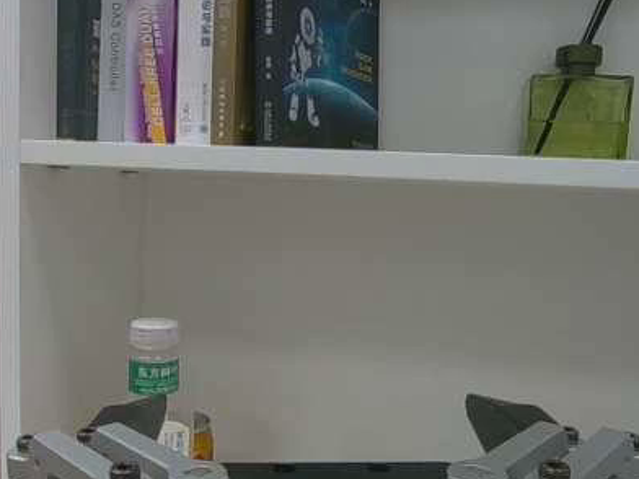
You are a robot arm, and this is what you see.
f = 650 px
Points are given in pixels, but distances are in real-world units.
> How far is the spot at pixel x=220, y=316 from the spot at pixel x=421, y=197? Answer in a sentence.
Measured in 3D, the distance from the spot at pixel x=220, y=316 to the spot at pixel x=421, y=197 is 10.0 in.
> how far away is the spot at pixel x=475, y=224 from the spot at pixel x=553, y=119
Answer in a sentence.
The estimated distance from the spot at pixel x=475, y=224 to the spot at pixel x=553, y=119 is 4.9 in.
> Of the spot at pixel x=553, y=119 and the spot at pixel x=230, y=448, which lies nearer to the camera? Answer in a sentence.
Checking the spot at pixel x=553, y=119 against the spot at pixel x=230, y=448, the one with less depth is the spot at pixel x=553, y=119.
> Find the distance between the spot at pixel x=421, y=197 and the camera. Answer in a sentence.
From where the picture was taken, the spot at pixel x=421, y=197 is about 26.5 in away.
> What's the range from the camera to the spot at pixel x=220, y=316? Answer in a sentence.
The z-distance from the camera to the spot at pixel x=220, y=316 is 28.0 in.
